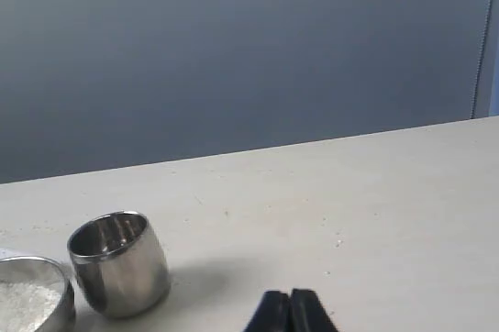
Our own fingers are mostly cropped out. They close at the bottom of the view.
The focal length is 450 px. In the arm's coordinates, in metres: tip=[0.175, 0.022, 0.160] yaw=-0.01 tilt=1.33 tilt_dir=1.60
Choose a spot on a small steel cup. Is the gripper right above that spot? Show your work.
Small steel cup: pixel (120, 264)
Where the gripper would land: below the picture
Offset right in the picture ≈ -0.159 m
Offset up in the picture ≈ 0.195 m
Picture right, in the arm's axes = (cos(yaw), sin(yaw)) = (cos(-0.01), sin(-0.01)) = (1.000, -0.010)
Picture up, in the arm's axes = (-sin(yaw), cos(yaw)) = (0.010, 1.000)
Move = offset right × picture right + offset up × picture up = -0.159 × (1.000, -0.010) + 0.195 × (0.010, 1.000) = (-0.157, 0.197) m
Goal = tip + move = (0.175, 0.022) + (-0.157, 0.197) = (0.018, 0.219) m
Distance to move = √((-0.157)² + 0.197²) = 0.252 m
Lined up (within 0.02 m)? 0.252 ≥ 0.02, so no
